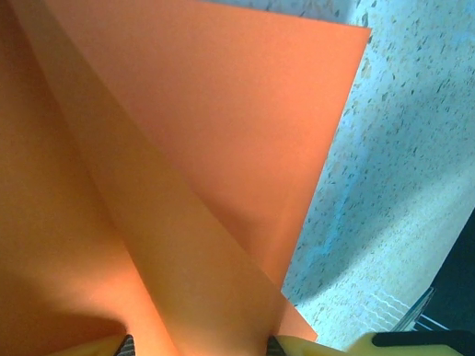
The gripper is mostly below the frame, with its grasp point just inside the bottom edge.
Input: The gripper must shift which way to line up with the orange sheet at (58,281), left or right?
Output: Left.
